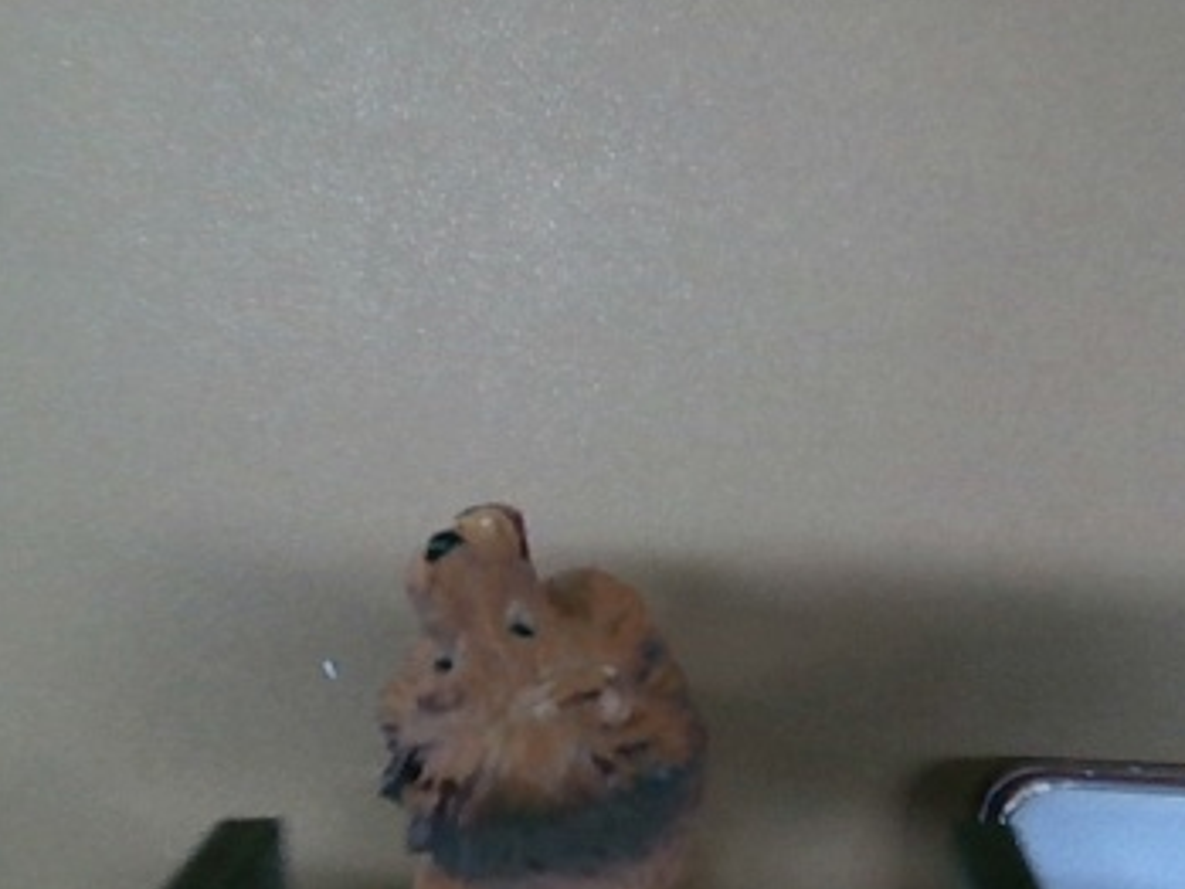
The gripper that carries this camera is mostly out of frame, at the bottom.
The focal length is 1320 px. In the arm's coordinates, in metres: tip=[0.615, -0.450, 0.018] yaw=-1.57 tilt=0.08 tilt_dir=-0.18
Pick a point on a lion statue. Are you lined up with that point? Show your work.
Lion statue: pixel (527, 849)
Where the gripper would land: (617, 868)
Offset right in the picture ~ -0.006 m
Offset up in the picture ~ 0.017 m
Picture right, in the arm's axes = (cos(yaw), sin(yaw)) = (cos(-1.57), sin(-1.57)) = (0.001, -1.000)
Picture up, in the arm's axes = (-sin(yaw), cos(yaw)) = (1.000, 0.001)
Move = offset right * picture right + offset up * picture up = -0.006 * (0.001, -1.000) + 0.017 * (1.000, 0.001) = (0.017, 0.006) m
New position = tip + move = (0.615, -0.450) + (0.017, 0.006) = (0.632, -0.444) m
Distance to move = sqrt(0.017**2 + 0.006**2) = 0.018 m
Lined up (within 0.02 m)? 0.018 < 0.02, so yes
